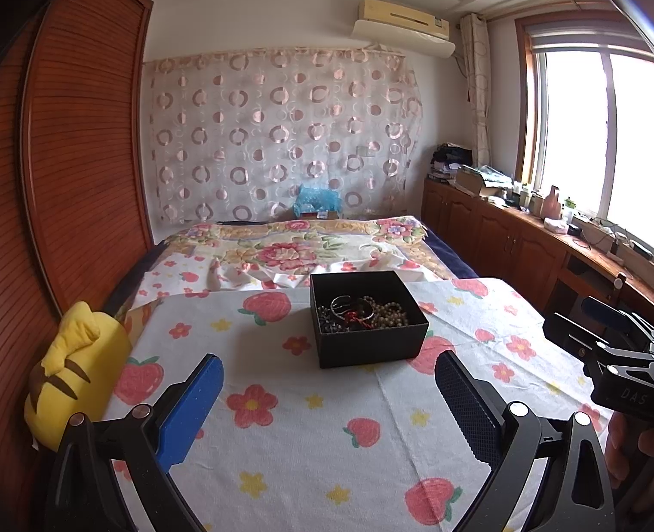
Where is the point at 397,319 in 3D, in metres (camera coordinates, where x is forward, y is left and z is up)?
(0.329, -0.091, -0.068)

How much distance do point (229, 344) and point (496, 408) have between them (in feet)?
1.05

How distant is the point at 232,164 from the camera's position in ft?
6.23

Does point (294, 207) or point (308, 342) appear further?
point (294, 207)

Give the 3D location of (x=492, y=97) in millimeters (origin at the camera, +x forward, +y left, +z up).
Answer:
(1578, -1383, 1456)

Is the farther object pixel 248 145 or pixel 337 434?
pixel 248 145

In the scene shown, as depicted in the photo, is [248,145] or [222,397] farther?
[248,145]

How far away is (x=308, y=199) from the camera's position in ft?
6.96

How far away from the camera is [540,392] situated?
231 millimetres

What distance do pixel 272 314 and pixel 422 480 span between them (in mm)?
293

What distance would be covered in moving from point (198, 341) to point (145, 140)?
2.18 meters

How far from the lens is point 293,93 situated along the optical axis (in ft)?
5.68

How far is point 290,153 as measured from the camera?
1.96 metres

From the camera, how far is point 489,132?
1716mm

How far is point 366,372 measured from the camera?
0.942 ft

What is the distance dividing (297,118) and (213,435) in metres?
2.10

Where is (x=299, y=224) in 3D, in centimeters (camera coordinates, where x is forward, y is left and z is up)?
(148.5, 15.6, 23.3)

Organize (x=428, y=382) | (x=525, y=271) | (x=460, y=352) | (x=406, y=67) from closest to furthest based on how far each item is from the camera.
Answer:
(x=428, y=382) → (x=460, y=352) → (x=525, y=271) → (x=406, y=67)

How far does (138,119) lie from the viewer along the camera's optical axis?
0.88 meters

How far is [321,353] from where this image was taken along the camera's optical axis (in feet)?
0.91

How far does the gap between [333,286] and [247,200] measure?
1.89 metres

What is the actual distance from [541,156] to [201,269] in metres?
2.36

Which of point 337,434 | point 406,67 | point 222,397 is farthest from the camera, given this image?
point 406,67
